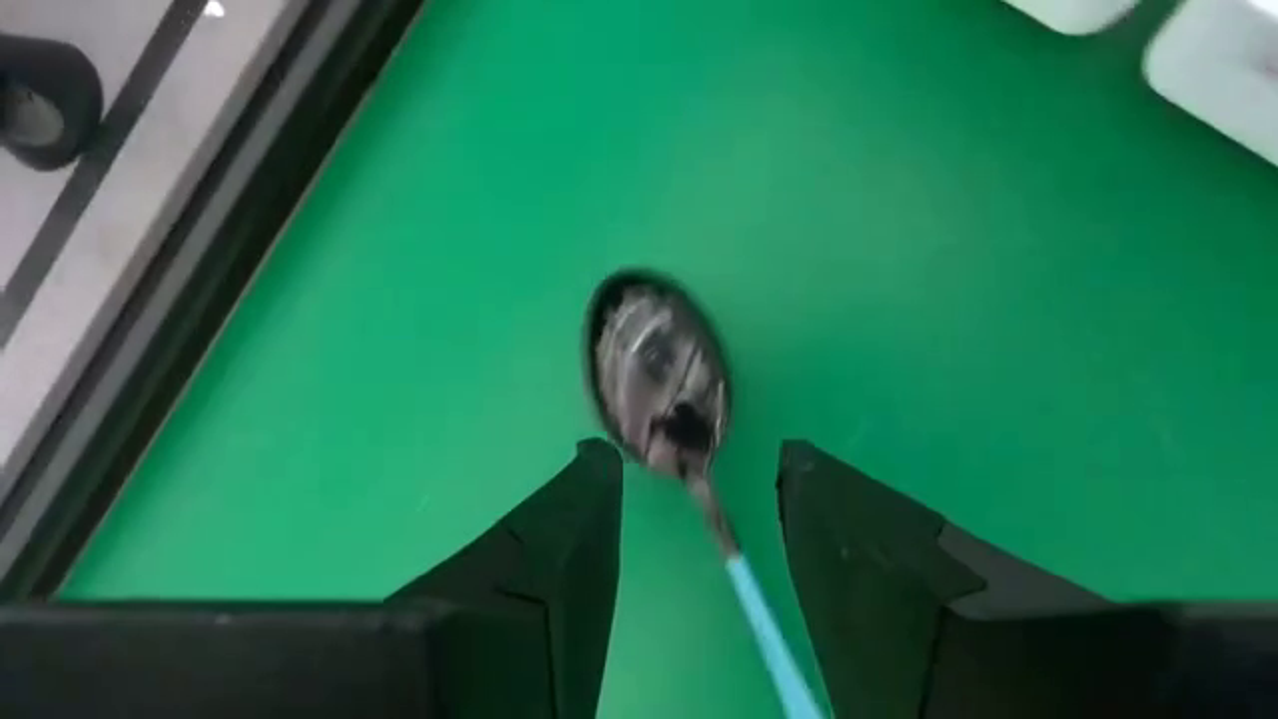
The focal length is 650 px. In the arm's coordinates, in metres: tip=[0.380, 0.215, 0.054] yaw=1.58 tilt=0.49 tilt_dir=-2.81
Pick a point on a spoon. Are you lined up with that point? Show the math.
Spoon: pixel (677, 442)
Where the gripper would land: (720, 466)
Gap right in the image: about -0.010 m
Gap up in the image: about 0.005 m
Image right, in the arm's axes = (cos(yaw), sin(yaw)) = (cos(1.58), sin(1.58)) = (-0.009, 1.000)
Image up, in the arm's axes = (-sin(yaw), cos(yaw)) = (-1.000, -0.009)
Move = gap right * image right + gap up * image up = -0.010 * (-0.009, 1.000) + 0.005 * (-1.000, -0.009) = (-0.005, -0.010) m
New position = tip + move = (0.380, 0.215) + (-0.005, -0.010) = (0.375, 0.205) m
Distance to move = sqrt((-0.005)^2 + (-0.010)^2) = 0.011 m
Lined up (within 0.02 m)? 0.011 < 0.02, so yes
